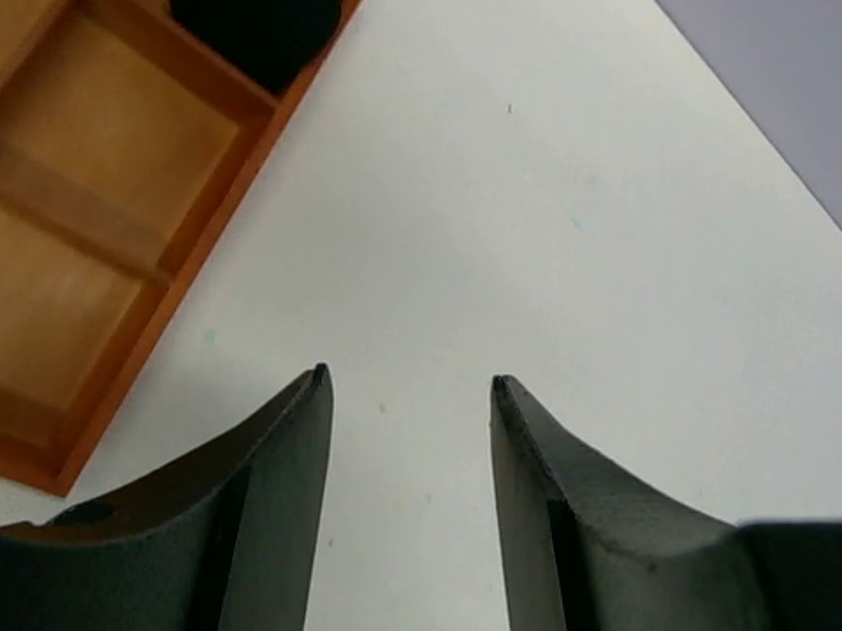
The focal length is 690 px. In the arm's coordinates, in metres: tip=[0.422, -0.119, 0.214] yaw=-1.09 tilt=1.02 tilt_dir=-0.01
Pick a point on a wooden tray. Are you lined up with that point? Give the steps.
Wooden tray: at (71, 150)
Spot straight below the gripper: (156, 331)
Error right in the picture ~ -0.034 m
Error up in the picture ~ 0.077 m
Picture right, in the arm's axes = (cos(yaw), sin(yaw)) = (cos(-1.09), sin(-1.09)) = (0.462, -0.887)
Picture up, in the arm's axes = (-sin(yaw), cos(yaw)) = (0.887, 0.462)
Move = error right * picture right + error up * picture up = -0.034 * (0.462, -0.887) + 0.077 * (0.887, 0.462) = (0.053, 0.066) m
Target = tip + move = (0.422, -0.119) + (0.053, 0.066) = (0.475, -0.053) m
Length of the move = sqrt(0.053**2 + 0.066**2) = 0.085 m
Lined up (within 0.02 m)? 0.085 >= 0.02, so no
